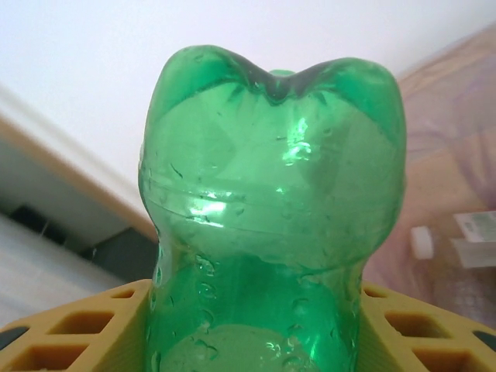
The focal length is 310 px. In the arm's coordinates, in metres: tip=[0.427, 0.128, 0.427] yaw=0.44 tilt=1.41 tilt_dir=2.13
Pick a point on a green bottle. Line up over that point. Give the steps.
Green bottle: at (271, 170)
Where the gripper would land: (248, 294)
Gap right in the picture ≈ 0.033 m
Gap up in the picture ≈ 0.000 m
Picture right, in the arm's axes = (cos(yaw), sin(yaw)) = (cos(0.44), sin(0.44)) = (0.905, 0.426)
Picture up, in the arm's axes = (-sin(yaw), cos(yaw)) = (-0.426, 0.905)
Move = gap right × picture right + gap up × picture up = 0.033 × (0.905, 0.426) + 0.000 × (-0.426, 0.905) = (0.030, 0.014) m
Goal = tip + move = (0.427, 0.128) + (0.030, 0.014) = (0.457, 0.142) m
Distance to move = √(0.030² + 0.014²) = 0.033 m
Lined up before moving (within 0.02 m)? 0.033 ≥ 0.02, so no
